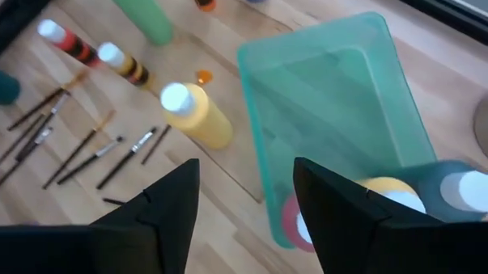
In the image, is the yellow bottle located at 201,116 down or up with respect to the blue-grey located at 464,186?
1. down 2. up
2
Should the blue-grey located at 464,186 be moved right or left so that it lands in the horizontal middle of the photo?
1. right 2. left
2
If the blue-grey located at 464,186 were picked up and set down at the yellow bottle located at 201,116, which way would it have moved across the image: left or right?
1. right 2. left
2
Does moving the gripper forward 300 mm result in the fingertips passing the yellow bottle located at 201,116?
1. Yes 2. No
1
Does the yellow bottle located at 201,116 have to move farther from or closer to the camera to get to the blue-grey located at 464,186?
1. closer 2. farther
1
